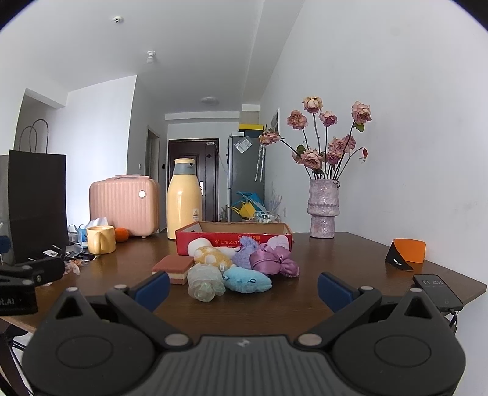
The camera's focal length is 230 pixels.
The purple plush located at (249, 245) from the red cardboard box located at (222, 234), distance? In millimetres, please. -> 100 mm
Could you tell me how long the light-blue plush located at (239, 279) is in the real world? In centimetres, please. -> 9.2 cm
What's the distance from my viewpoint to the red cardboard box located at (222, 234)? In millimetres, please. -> 612 mm
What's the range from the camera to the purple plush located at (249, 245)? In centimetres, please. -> 54.6 cm
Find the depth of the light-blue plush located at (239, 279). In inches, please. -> 14.9 in
